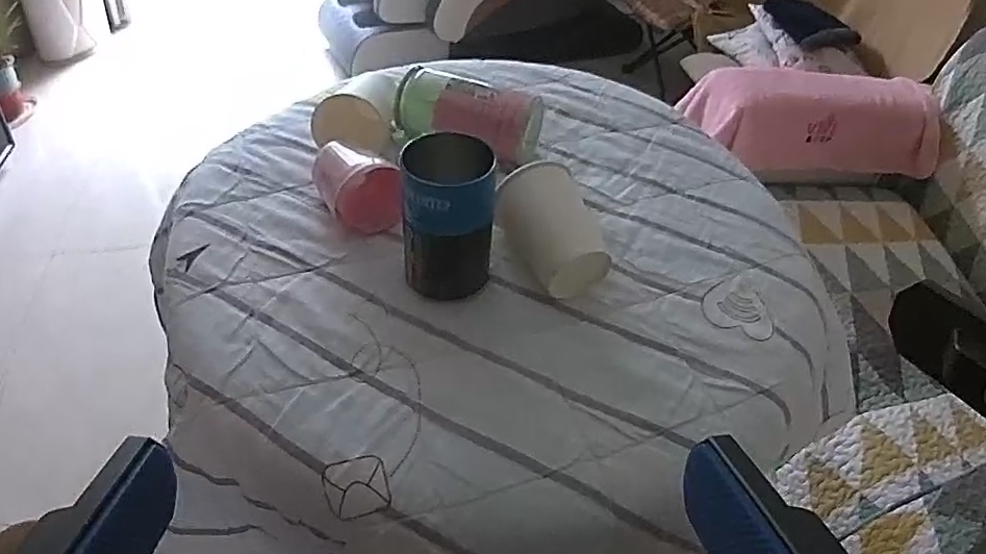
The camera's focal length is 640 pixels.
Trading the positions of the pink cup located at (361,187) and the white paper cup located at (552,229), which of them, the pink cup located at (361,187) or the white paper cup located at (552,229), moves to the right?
the pink cup
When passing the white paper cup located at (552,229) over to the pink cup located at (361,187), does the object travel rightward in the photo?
no
